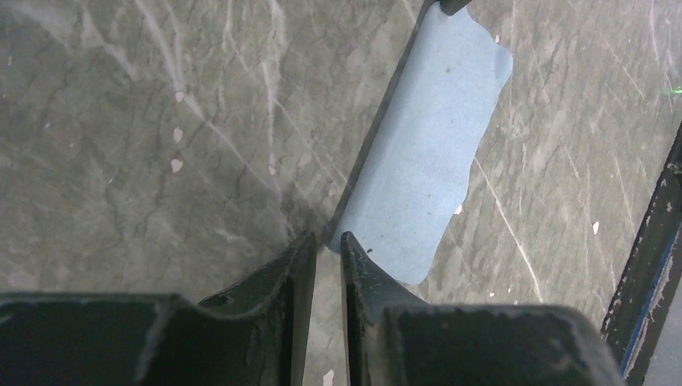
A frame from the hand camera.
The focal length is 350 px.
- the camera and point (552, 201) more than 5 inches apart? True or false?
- true
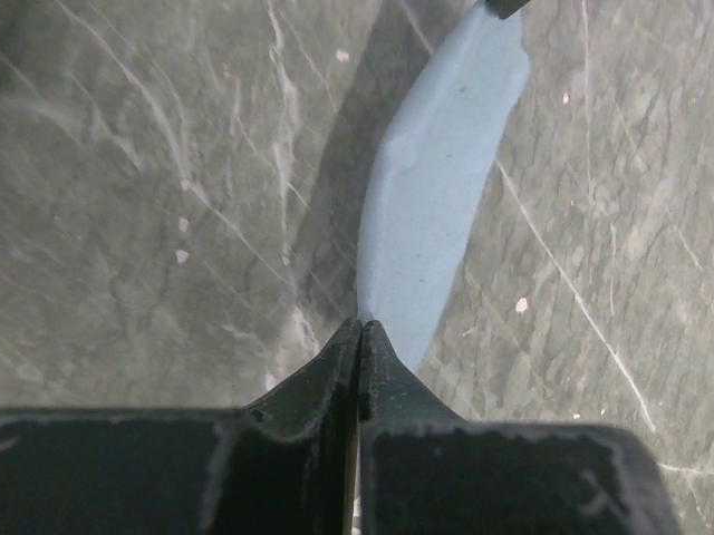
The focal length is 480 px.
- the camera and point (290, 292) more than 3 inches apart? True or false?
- true
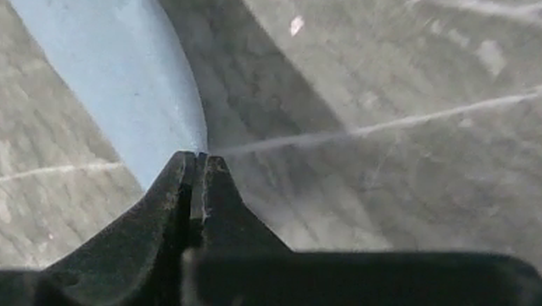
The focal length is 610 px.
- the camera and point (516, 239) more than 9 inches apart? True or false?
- false
